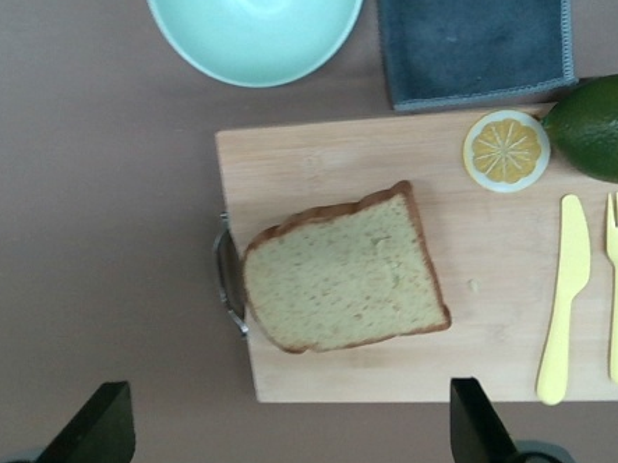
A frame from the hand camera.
Project the fingertip-to-lemon slice at <507, 149> vector onto the approach axis: how long is it?
~21.7 centimetres
gap between jaw tips and the cutting board at <490, 240>?
~26.9 centimetres
Which way is the lemon slice at <507, 149> from the fingertips, left or right, and how far?
right 13.7 centimetres
